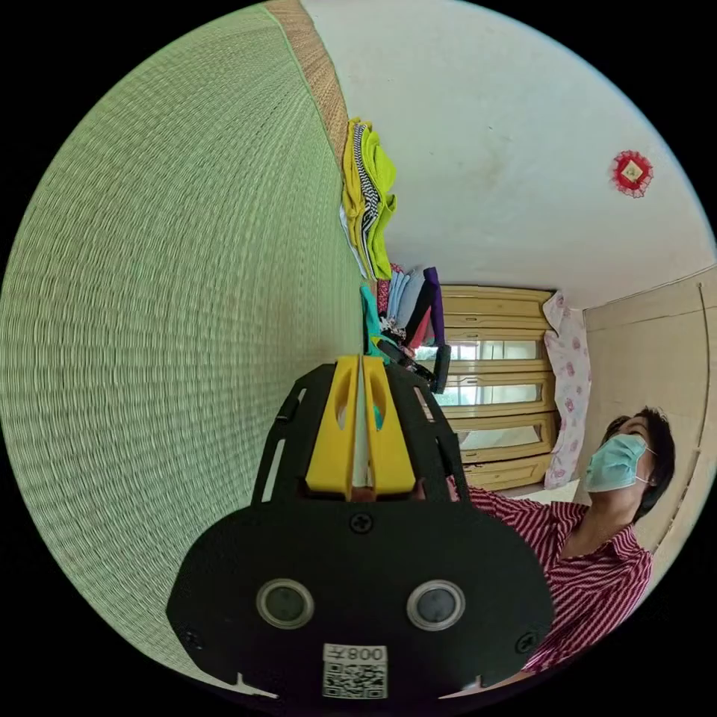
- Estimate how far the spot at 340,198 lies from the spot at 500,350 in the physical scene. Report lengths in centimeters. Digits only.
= 155.0
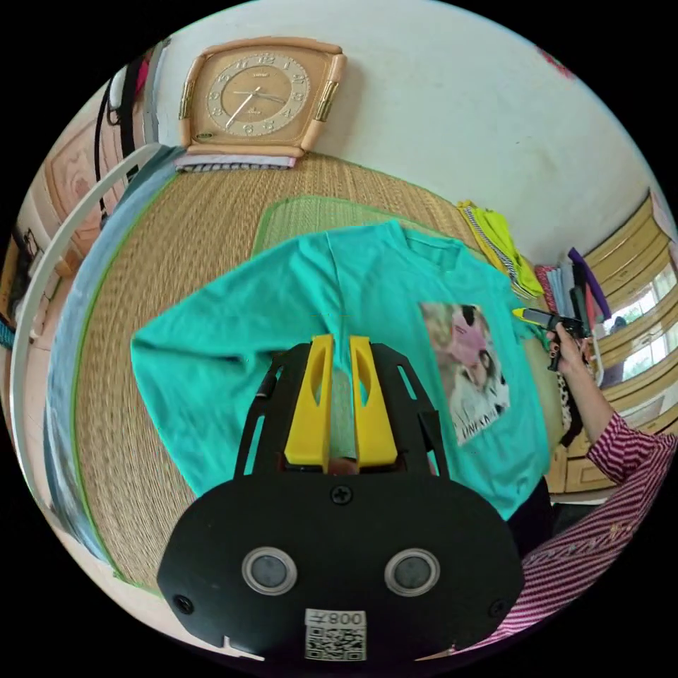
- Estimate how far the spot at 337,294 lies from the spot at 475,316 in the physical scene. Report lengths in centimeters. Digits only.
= 30.1
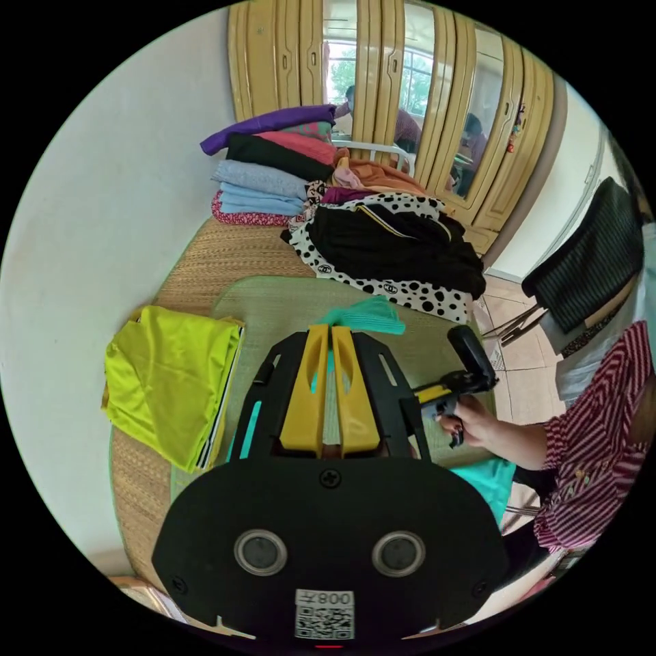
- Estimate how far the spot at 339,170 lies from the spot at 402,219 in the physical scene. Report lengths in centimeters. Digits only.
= 33.3
